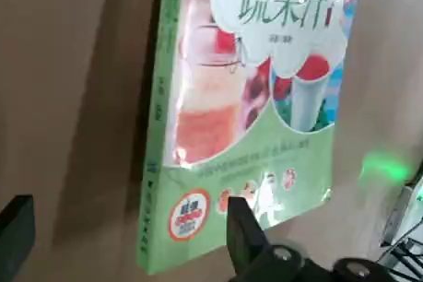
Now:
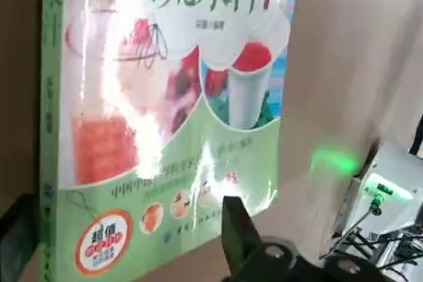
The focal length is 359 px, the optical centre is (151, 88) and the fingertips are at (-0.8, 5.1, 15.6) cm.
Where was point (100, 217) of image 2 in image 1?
[188, 194]
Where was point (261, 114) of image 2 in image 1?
[318, 119]
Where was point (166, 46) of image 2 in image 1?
[246, 56]
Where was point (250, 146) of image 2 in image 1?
[307, 147]
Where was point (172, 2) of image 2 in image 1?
[253, 20]
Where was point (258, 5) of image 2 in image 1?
[320, 22]
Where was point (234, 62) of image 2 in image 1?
[298, 71]
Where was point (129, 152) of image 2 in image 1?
[212, 142]
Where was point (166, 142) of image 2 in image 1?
[240, 136]
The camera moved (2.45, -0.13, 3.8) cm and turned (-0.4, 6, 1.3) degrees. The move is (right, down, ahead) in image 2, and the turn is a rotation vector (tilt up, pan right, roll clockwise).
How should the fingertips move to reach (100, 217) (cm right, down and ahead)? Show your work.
Same point in image 1: (188, 194)
Lens distortion: small
With the camera's turn undone = (188, 194) rotated by (0.4, -6, -1.3) degrees = (153, 190)
Shift in x = 153 − 100 = 53 px
Pixels from centre = 153 − 151 = 2 px
Depth = (focal length × move right − pixels from centre × move ahead) / shift = (359 × 2.45 − 2 × 3.8) / 53 = (879.55 − 7.6) / 53 = 871.95 / 53 = 16.5 cm
Right of the camera = (x − centre x) × depth / focal length = (100 − 151) × 16.5 / 359 = -2.3 cm
Down from the camera = (y − centre y) × depth / focal length = (217 − 88) × 16.5 / 359 = 5.9 cm
Offset = (right, down, depth) − fingertips = (-2.3, 5.9, 16.5) − (-0.8, 5.1, 15.6) = (-1.5, 0.8, 0.9) cm
Between the fingers? maybe
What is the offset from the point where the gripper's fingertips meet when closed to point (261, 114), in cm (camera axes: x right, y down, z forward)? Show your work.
Same point in image 1: (318, 119)
Lens distortion: small, but the point shifts too little to triangulate reliably
Depth ≈ 23.1 cm
Right of the camera = (x − centre x) × depth / focal length = (261 − 151) × 23.1 / 359 = 7.1 cm
Down from the camera = (y − centre y) × depth / focal length = (114 − 88) × 23.1 / 359 = 1.7 cm
Offset = (right, down, depth) − fingertips = (7.1, 1.7, 23.1) − (-0.8, 5.1, 15.6) = (7.9, -3.4, 7.5) cm
Between the fingers? no
